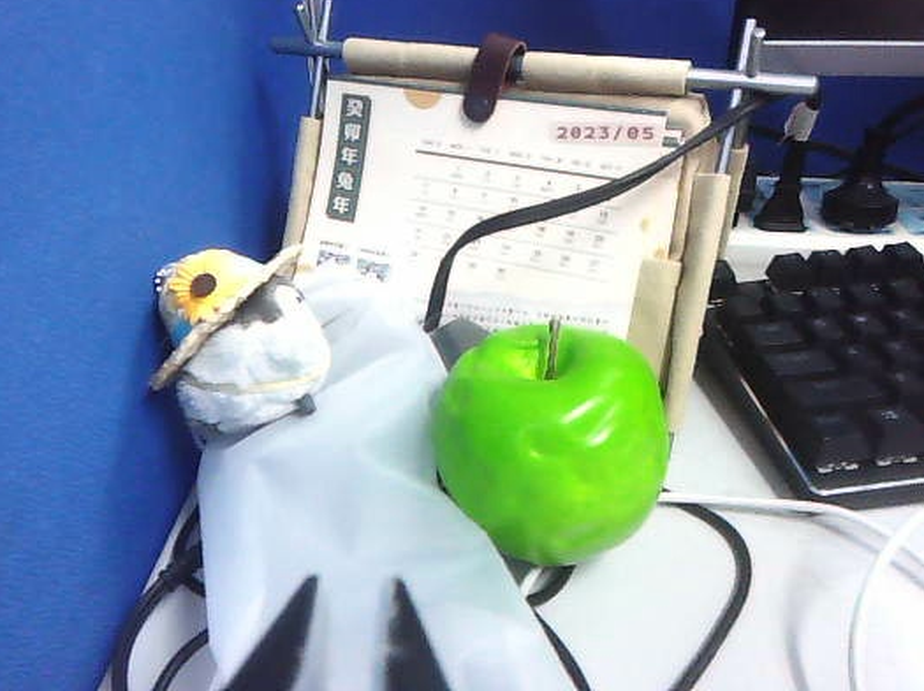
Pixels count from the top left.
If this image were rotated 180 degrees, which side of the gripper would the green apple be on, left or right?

left

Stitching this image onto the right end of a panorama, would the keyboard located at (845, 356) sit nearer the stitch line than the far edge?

no

